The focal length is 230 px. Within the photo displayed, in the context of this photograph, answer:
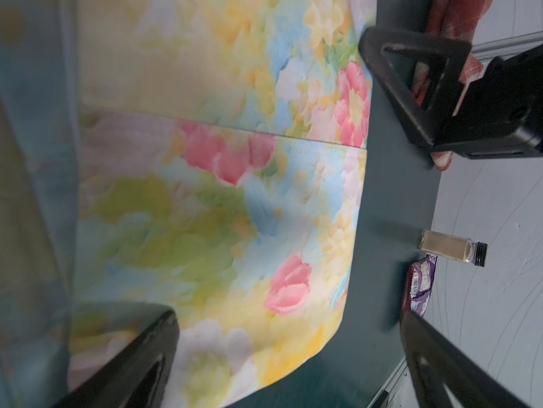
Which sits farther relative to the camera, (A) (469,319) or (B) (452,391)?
(A) (469,319)

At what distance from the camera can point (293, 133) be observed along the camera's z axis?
115 mm

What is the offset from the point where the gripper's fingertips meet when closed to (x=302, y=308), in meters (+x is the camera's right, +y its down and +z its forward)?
(0.012, 0.012, 0.047)

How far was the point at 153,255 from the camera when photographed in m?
0.088

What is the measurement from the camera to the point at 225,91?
9.1 cm

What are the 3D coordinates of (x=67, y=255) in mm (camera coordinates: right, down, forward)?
(-62, 15, 76)

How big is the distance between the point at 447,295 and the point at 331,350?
0.446 metres

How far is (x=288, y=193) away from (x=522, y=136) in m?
0.116

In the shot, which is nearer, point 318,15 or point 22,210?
point 22,210

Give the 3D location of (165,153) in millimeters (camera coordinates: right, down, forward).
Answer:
(-37, -17, 85)

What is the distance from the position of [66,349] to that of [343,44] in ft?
0.576

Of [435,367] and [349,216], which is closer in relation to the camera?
[435,367]

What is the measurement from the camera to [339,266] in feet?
0.525

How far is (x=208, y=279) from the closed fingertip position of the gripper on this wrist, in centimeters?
3.9

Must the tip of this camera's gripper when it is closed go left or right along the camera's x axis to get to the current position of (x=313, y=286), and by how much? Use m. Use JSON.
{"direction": "right", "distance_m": 0.020}

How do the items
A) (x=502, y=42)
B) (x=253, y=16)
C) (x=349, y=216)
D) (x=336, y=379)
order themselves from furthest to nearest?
1. (x=502, y=42)
2. (x=336, y=379)
3. (x=349, y=216)
4. (x=253, y=16)

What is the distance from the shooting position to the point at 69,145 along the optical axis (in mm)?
72

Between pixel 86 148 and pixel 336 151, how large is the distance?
0.116m

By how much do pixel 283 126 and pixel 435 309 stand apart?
0.617 meters

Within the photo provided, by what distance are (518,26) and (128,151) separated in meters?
0.746

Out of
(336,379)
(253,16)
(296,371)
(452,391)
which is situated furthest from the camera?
(336,379)

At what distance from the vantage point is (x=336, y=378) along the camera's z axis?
9.66 inches

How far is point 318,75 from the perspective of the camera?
121 millimetres

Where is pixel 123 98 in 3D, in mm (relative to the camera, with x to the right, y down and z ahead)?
(-46, -31, 75)

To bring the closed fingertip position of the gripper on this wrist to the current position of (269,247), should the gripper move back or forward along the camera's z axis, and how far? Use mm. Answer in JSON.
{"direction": "forward", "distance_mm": 23}

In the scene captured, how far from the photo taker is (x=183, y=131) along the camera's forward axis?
0.284 feet

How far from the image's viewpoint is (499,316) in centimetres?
43.9
